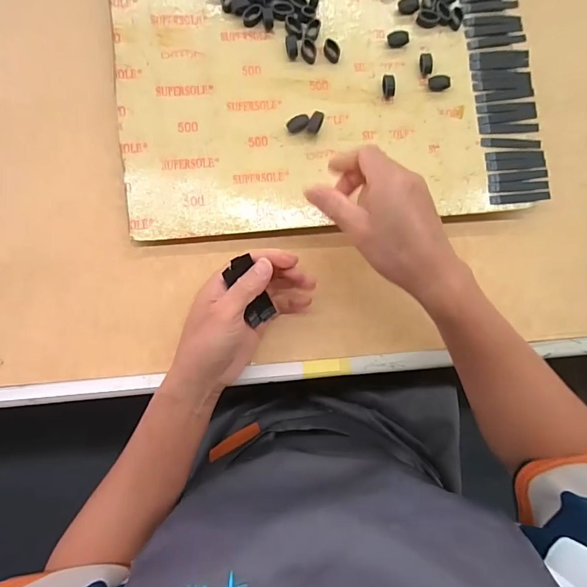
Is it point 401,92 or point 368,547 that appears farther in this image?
point 401,92

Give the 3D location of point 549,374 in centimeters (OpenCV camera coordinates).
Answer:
(21.4, 6.8, 32.7)

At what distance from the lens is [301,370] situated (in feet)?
1.243

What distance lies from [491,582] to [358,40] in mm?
455

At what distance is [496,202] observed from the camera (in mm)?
390

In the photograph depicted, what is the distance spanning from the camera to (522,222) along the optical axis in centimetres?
41.6

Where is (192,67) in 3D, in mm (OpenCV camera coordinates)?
(-99, -222, 380)

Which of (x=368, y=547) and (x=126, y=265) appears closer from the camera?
(x=368, y=547)

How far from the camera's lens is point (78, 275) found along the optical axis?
372mm

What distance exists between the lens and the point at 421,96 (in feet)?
1.301

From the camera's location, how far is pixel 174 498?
343mm

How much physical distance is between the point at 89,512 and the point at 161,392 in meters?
0.125

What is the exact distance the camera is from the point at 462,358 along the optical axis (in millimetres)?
331

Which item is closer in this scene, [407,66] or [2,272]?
[2,272]

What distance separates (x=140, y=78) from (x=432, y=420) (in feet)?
1.689

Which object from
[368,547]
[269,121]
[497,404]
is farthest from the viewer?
[269,121]

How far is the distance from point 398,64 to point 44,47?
346 millimetres

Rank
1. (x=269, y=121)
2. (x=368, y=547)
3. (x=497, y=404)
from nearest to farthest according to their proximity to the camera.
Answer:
(x=368, y=547)
(x=497, y=404)
(x=269, y=121)

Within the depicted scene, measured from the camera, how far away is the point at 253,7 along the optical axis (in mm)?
379

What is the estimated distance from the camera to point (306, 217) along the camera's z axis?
1.247ft

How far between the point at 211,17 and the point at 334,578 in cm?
47.1

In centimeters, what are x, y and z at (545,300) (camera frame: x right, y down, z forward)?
(25.7, 0.7, 39.7)

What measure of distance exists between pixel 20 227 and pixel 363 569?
392 mm
